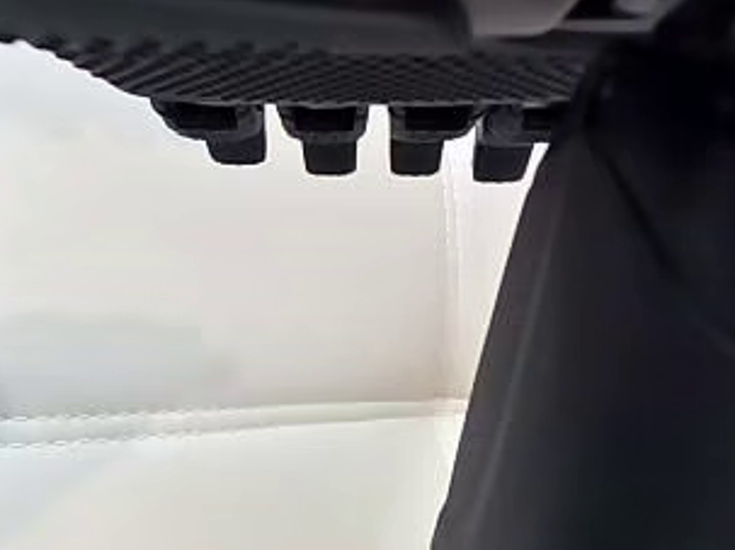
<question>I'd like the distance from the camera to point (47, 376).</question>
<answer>23 cm.</answer>
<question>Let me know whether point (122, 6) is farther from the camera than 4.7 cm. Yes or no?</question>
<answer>yes</answer>
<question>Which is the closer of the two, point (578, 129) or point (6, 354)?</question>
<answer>Point (578, 129) is nearer the lens.</answer>
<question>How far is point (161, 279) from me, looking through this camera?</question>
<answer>About 25 cm.</answer>
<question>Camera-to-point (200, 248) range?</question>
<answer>About 26 cm.</answer>
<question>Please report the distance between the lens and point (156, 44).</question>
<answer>7 cm.</answer>
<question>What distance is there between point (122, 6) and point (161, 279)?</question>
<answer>Straight line: 20 cm.</answer>
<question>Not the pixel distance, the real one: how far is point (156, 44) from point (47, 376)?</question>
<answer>Around 19 cm.</answer>
